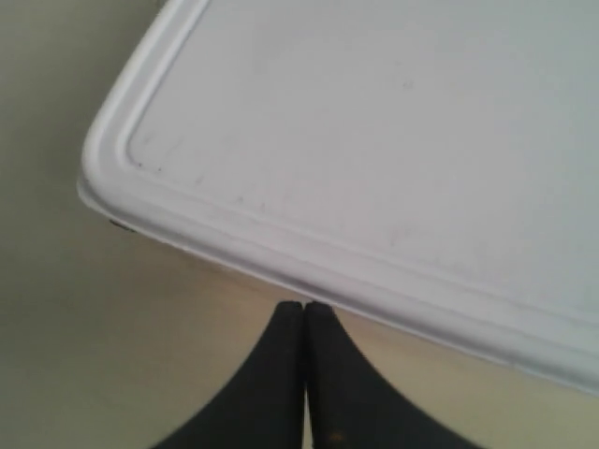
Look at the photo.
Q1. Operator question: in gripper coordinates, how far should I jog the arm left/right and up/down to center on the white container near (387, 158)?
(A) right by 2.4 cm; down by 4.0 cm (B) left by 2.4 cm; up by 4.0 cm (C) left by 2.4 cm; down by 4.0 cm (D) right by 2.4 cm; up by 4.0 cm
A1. (D) right by 2.4 cm; up by 4.0 cm

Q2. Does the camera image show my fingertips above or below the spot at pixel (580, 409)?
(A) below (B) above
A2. (B) above

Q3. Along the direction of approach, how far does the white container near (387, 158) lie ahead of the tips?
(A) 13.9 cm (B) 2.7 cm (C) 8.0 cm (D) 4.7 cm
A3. (B) 2.7 cm

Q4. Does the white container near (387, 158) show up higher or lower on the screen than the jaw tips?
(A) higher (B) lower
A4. (A) higher

